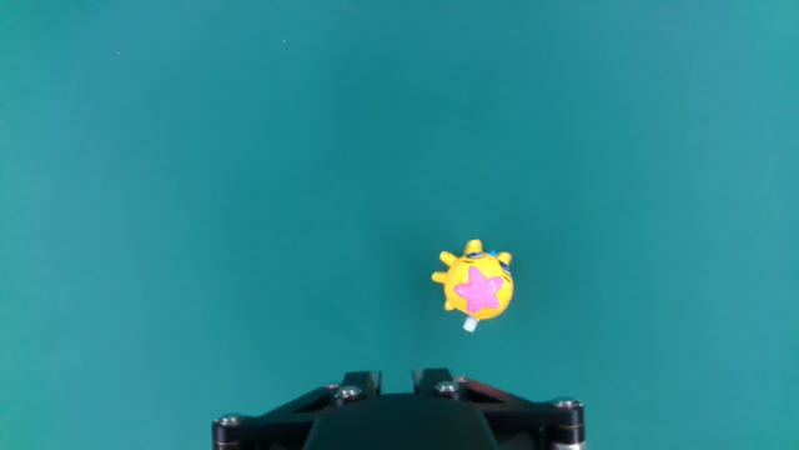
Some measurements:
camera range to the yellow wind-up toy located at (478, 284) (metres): 0.399
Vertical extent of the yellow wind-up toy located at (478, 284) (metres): 0.038
